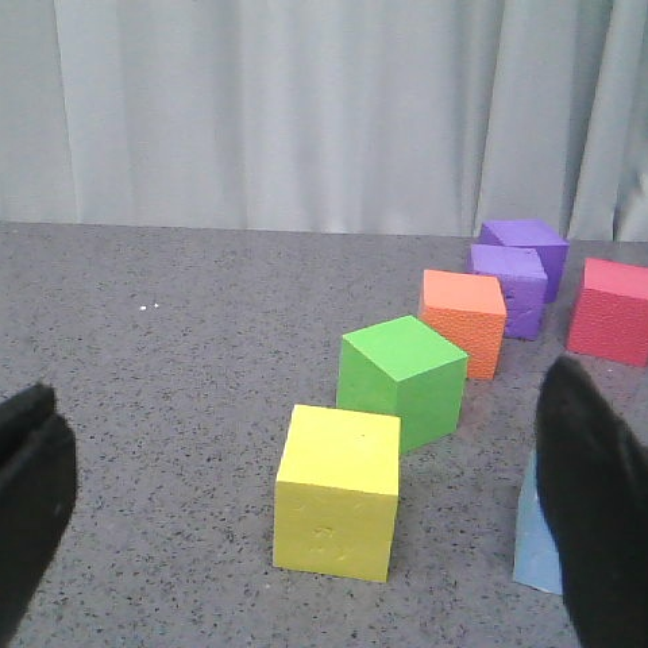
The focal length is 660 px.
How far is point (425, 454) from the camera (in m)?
0.434
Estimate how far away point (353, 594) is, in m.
0.339
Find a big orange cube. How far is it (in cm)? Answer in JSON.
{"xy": [463, 307], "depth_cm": 48.7}
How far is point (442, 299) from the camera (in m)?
0.496
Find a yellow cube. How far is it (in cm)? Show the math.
Location: (338, 478)
Opposite edges: (326, 573), (346, 411)
Span in pixels = √((346 - 326)² + (573 - 411)²) = 163 px
Real span ≈ 8.4 cm
Distance from the camera = focal length · real span / span in pixels = 660 · 8.4 / 163 = 34.0 cm
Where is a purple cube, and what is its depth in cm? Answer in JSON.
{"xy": [529, 232], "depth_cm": 61.8}
